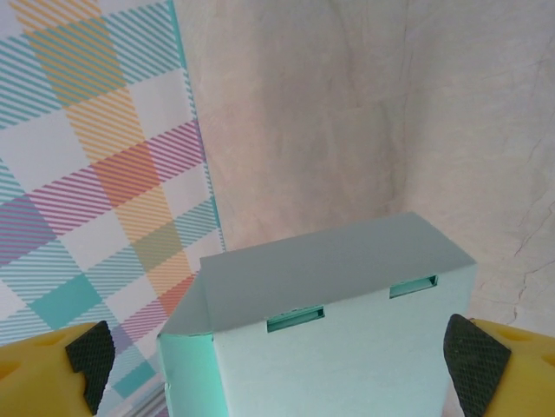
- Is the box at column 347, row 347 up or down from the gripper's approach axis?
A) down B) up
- A
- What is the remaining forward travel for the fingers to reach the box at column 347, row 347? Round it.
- 1 inch
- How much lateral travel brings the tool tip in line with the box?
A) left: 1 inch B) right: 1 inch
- B
